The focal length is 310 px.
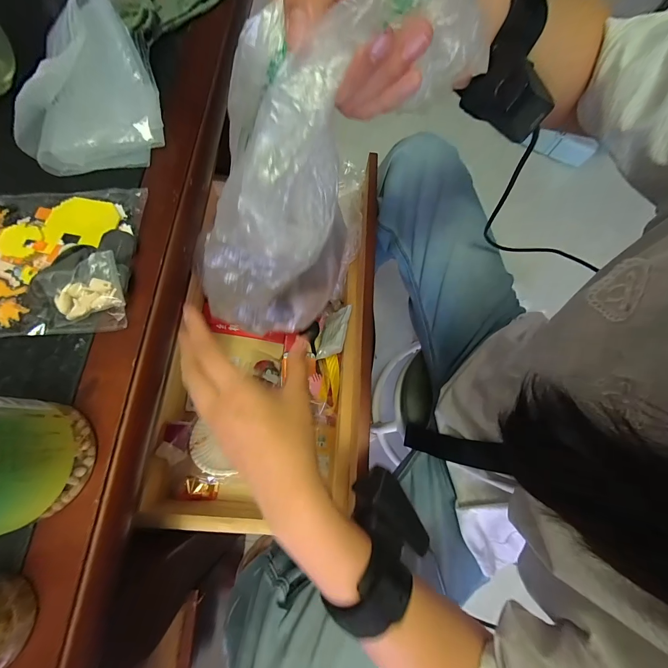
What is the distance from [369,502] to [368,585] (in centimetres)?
5.9

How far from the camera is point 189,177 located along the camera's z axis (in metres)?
0.307

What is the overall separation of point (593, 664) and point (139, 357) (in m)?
0.346

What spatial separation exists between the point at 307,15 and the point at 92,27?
35.8cm

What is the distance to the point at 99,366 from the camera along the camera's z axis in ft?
0.834

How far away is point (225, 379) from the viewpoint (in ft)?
0.693

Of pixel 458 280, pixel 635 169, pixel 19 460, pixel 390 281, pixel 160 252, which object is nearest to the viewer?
pixel 19 460

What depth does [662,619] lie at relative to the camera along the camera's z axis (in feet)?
0.468

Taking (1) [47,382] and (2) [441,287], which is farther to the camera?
(2) [441,287]

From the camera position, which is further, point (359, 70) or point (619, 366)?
point (619, 366)

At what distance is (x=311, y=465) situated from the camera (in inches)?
8.21

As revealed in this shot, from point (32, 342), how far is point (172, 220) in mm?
156

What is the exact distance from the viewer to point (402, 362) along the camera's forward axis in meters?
0.728

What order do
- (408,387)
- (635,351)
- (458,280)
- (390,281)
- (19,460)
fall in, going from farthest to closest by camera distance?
(390,281)
(408,387)
(458,280)
(635,351)
(19,460)

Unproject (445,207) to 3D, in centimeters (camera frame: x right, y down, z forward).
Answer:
(16.1, -18.3, 44.7)

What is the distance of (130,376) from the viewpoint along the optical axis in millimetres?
255

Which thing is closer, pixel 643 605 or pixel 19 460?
pixel 643 605

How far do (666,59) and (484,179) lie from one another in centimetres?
35.6

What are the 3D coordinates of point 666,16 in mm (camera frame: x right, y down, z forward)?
(226, -216, 210)

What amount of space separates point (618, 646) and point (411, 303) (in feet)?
1.422

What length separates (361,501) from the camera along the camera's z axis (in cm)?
24.2

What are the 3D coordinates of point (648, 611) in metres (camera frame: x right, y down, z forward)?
(0.150, 0.133, 0.148)

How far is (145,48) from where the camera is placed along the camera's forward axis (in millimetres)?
332
